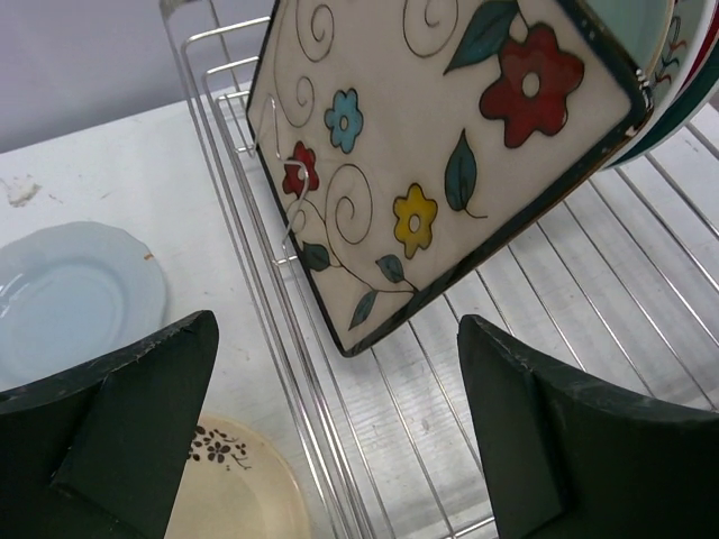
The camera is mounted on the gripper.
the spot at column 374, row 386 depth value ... 29cm
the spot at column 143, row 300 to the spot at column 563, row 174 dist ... 29cm
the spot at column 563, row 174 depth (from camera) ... 14cm
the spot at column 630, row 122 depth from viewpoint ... 12cm
